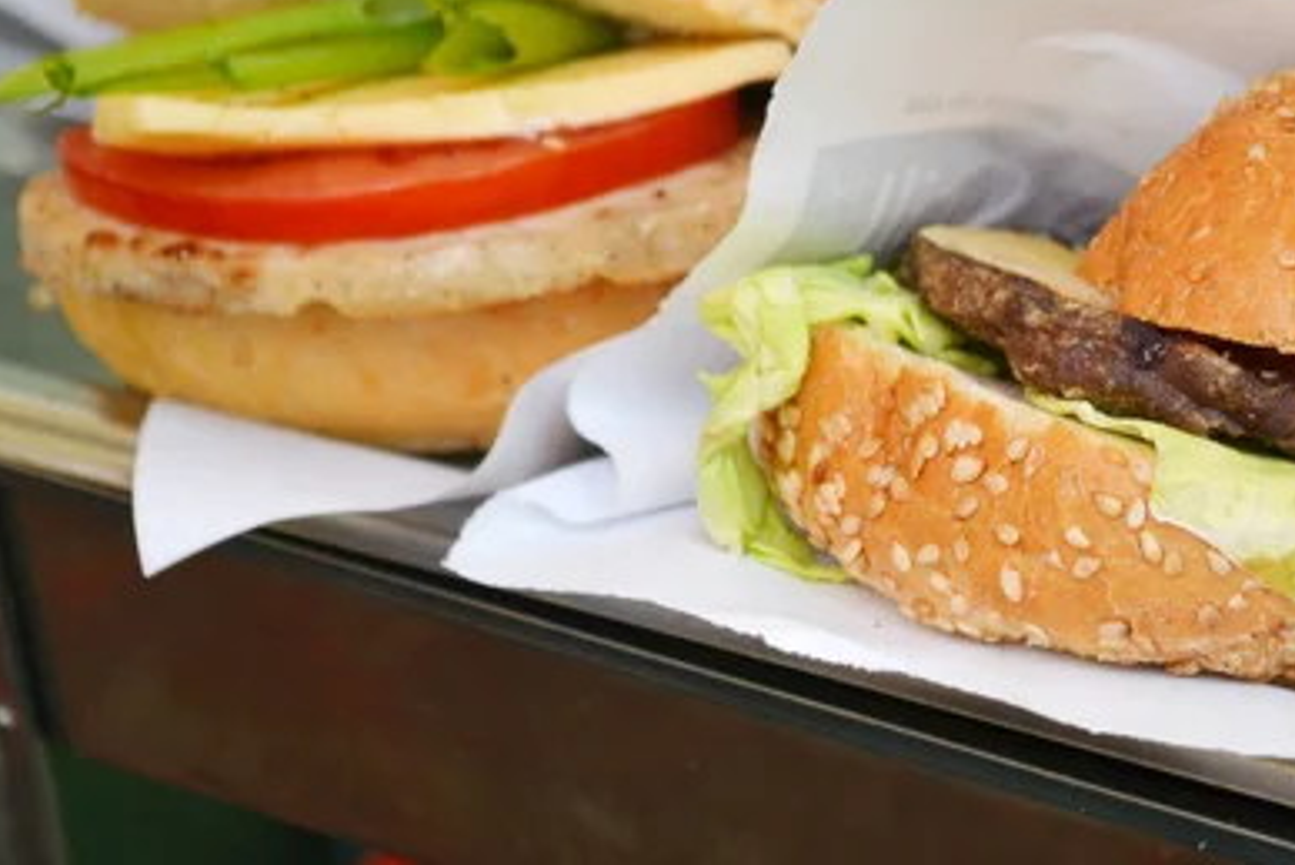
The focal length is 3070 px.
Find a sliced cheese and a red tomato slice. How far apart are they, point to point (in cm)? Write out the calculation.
Sliced cheese: at (442, 101), depth ≈ 42.4 cm
Red tomato slice: at (388, 182), depth ≈ 42.1 cm
Difference across the image ≈ 1.3 cm
Depth difference = 42.4 - 42.1 = 0.3 cm
Distance = √(difference across the image² + depth difference²) = √(1.3² + 0.3²) = 1.3 cm
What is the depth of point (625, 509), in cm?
40.6
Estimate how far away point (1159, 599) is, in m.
0.341
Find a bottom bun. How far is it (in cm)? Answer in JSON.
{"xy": [1099, 542], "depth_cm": 34.0}
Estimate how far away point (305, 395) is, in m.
0.434
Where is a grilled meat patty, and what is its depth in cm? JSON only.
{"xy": [1289, 399], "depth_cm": 34.3}
